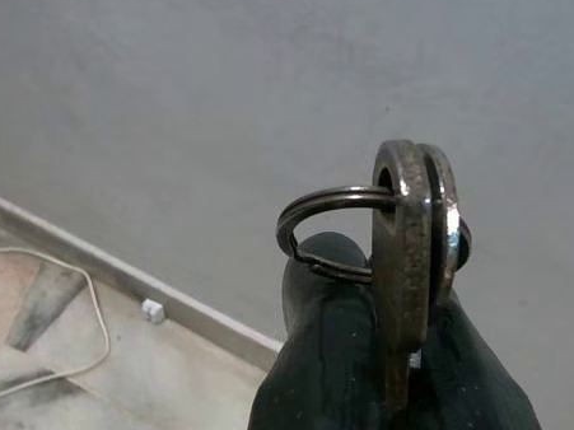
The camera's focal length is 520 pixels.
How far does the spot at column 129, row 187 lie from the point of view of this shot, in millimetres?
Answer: 813 mm
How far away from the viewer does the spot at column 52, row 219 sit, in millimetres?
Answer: 948 mm
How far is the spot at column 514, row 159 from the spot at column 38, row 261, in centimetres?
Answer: 86.3 cm
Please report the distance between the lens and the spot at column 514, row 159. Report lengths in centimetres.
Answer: 46.5 cm
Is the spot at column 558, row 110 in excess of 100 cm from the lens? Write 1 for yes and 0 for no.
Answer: 0
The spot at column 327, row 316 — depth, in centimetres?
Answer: 6.9 cm
